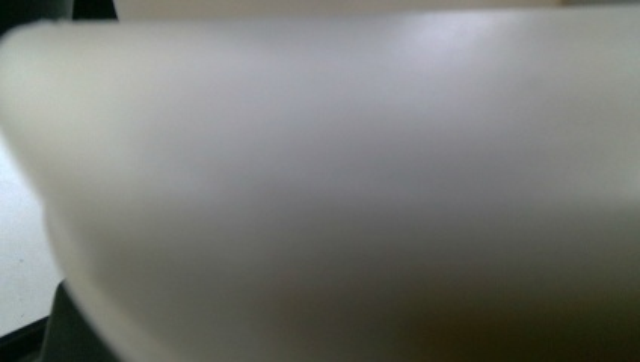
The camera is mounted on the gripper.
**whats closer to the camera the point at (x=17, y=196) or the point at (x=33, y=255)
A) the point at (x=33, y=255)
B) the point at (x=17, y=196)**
A

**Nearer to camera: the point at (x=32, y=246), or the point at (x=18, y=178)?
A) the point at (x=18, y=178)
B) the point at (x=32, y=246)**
B

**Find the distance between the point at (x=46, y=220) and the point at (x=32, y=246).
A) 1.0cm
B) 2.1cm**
B

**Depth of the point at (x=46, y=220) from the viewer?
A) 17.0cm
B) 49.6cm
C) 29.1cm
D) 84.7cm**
A

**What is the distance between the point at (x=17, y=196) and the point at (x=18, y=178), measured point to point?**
1.8cm.

